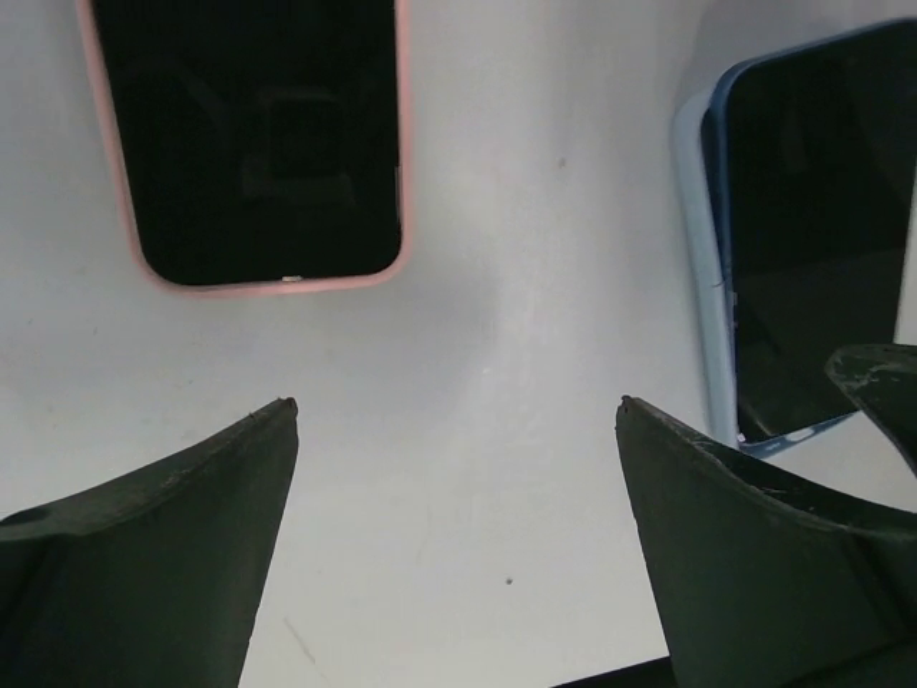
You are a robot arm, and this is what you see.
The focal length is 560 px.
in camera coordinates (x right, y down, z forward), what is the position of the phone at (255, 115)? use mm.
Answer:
[-52, -59, 140]
